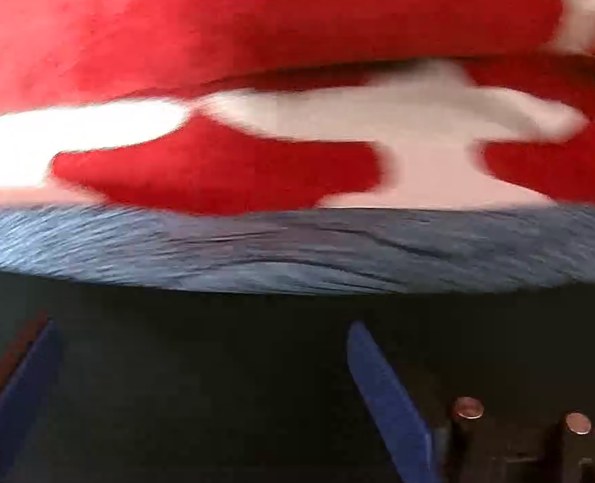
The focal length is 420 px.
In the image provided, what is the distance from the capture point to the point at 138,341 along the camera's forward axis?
15.5cm

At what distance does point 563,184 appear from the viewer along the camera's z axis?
0.599ft

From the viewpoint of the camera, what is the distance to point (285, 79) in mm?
192

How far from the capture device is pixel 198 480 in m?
0.14

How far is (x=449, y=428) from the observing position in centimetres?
7.7

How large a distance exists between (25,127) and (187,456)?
18.8cm

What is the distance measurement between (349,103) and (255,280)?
97mm

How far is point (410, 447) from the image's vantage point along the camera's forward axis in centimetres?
8.2

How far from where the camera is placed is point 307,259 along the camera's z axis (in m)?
0.16

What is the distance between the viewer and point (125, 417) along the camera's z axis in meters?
0.15

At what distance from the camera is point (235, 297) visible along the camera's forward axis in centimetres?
15.9

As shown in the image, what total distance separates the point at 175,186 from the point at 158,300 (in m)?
0.06

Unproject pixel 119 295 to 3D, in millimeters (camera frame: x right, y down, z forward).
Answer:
(-71, 23, 159)

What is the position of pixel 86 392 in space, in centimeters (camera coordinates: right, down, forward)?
(-8.2, 6.4, 14.9)

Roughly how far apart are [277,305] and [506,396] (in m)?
0.10

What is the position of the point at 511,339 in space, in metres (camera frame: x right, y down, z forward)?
(0.089, 0.041, 0.154)

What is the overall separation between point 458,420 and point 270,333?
0.09 meters

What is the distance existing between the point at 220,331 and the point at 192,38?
0.393ft
